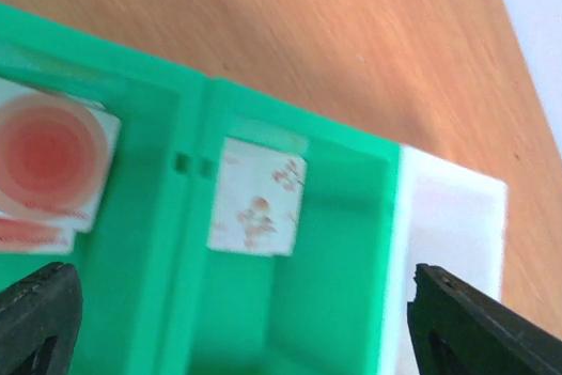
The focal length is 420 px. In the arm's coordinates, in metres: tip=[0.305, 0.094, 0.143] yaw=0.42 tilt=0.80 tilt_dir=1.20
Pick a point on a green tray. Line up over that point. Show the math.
Green tray: pixel (186, 318)
Going straight down, the gripper lands at: (139, 246)
Offset right in the picture ≈ 0.015 m
Offset up in the picture ≈ -0.025 m
Picture right, in the arm's axes = (cos(yaw), sin(yaw)) = (cos(0.42), sin(0.42)) = (0.913, 0.408)
Picture up, in the arm's axes = (-sin(yaw), cos(yaw)) = (-0.408, 0.913)
Move = offset right * picture right + offset up * picture up = 0.015 * (0.913, 0.408) + (-0.025) * (-0.408, 0.913) = (0.024, -0.017) m
Goal = tip + move = (0.305, 0.094) + (0.024, -0.017) = (0.329, 0.077) m
Length of the move = sqrt(0.024^2 + (-0.017)^2) = 0.029 m
Lined up before the move (within 0.02 m)? 0.029 >= 0.02, so no
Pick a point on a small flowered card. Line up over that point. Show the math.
Small flowered card: pixel (260, 187)
Going straight down, the gripper lands at: (139, 246)
Offset right in the picture ≈ 0.092 m
Offset up in the picture ≈ 0.018 m
Picture right, in the arm's axes = (cos(yaw), sin(yaw)) = (cos(0.42), sin(0.42)) = (0.913, 0.408)
Picture up, in the arm's axes = (-sin(yaw), cos(yaw)) = (-0.408, 0.913)
Move = offset right * picture right + offset up * picture up = 0.092 * (0.913, 0.408) + 0.018 * (-0.408, 0.913) = (0.077, 0.054) m
Goal = tip + move = (0.305, 0.094) + (0.077, 0.054) = (0.382, 0.148) m
Length of the move = sqrt(0.077^2 + 0.054^2) = 0.094 m
Lined up before the move (within 0.02 m)? 0.094 >= 0.02, so no
